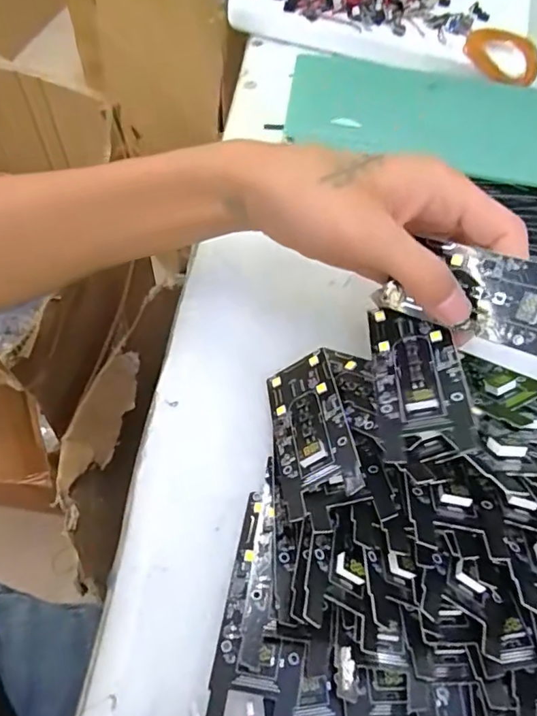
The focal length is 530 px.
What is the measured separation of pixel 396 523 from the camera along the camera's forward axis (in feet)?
0.713

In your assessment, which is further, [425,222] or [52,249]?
[52,249]

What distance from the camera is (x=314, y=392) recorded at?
0.900 feet

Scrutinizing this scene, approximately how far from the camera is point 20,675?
0.368m

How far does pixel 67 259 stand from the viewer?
0.964 ft

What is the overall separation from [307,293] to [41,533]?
0.839 meters

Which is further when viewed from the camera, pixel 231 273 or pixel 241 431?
pixel 231 273

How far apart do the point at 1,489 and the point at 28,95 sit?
0.729m

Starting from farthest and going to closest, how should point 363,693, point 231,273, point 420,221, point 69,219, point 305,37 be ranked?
point 305,37 > point 231,273 > point 69,219 > point 420,221 > point 363,693

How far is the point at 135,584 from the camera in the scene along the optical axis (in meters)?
0.253

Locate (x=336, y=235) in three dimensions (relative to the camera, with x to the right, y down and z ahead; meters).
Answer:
(0.030, -0.054, 0.237)

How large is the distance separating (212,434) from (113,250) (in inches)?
4.48

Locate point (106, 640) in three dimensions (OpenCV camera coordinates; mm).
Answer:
(-73, 128, 241)

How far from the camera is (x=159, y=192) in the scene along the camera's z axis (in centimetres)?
27.0

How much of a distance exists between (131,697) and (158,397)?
143 mm

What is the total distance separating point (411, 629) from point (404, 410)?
95 mm

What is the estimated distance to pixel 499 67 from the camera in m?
0.434

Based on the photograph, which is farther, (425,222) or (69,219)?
(69,219)

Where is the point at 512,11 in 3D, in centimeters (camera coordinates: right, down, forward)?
(21.6, -30.6, 47.4)

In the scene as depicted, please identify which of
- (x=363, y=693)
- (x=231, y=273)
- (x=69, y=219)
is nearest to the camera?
(x=363, y=693)

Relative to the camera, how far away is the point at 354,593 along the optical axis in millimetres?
218

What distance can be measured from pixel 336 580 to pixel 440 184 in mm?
177

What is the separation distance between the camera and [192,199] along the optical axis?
10.68 inches
